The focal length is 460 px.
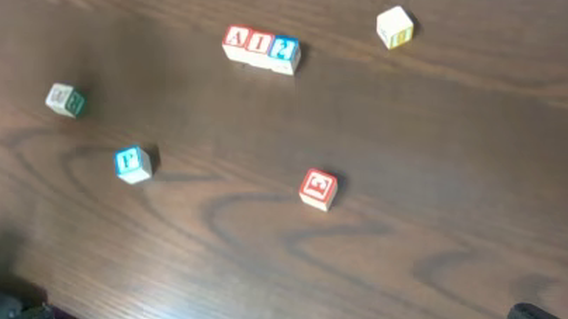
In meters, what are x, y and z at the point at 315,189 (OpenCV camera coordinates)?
(0.032, 0.030, 0.468)

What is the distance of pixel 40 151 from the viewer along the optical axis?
58.1 centimetres

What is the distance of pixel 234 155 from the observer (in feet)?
1.743

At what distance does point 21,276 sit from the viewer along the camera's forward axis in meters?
0.522

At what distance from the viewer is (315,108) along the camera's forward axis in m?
0.534

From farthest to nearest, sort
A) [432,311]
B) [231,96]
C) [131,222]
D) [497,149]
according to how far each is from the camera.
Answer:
[231,96] > [131,222] > [497,149] > [432,311]

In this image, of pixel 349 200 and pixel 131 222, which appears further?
pixel 131 222

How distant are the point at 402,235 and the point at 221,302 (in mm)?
200

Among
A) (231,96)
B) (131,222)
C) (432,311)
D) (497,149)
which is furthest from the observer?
(231,96)

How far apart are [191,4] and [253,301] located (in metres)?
0.400

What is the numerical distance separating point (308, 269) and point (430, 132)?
0.198m

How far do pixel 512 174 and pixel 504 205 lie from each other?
3.5cm

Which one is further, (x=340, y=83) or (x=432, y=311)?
(x=340, y=83)

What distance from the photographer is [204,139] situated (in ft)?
1.788

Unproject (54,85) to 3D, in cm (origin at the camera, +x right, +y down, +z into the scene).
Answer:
(-29.3, -9.5, 57.6)

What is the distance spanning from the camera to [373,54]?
548 mm

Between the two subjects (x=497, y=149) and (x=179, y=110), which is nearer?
(x=497, y=149)

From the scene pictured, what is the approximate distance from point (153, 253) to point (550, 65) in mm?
484

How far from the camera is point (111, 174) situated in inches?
21.66

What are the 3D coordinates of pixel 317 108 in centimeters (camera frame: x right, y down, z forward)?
(3.8, -5.9, 53.4)

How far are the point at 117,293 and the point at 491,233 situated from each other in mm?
398

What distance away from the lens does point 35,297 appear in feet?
1.672

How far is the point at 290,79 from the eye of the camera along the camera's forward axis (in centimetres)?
55.5
